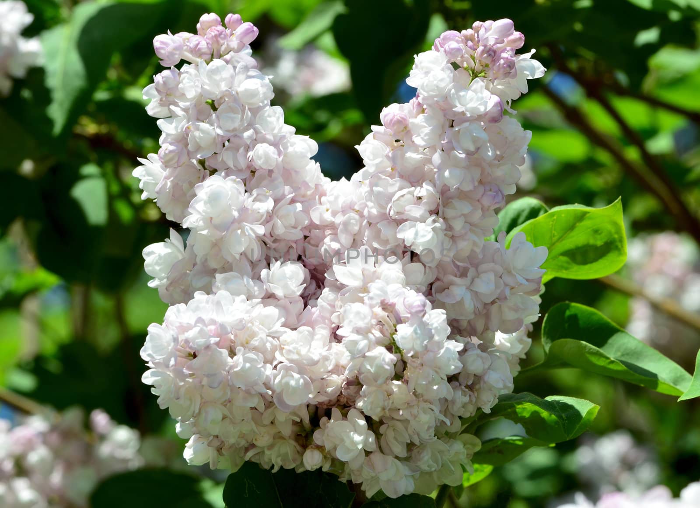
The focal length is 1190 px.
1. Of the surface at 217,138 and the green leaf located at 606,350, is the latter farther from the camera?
yep
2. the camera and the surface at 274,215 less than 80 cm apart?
yep
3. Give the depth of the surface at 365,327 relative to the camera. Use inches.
In this image, the depth of the surface at 365,327 is roughly 14.6 in.
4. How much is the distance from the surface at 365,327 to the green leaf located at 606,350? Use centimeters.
The actual distance between the surface at 365,327 and the green leaf located at 606,350 is close to 12.7 cm.
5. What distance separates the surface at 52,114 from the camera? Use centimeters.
From the lens, the surface at 52,114 is about 60.3 cm away.
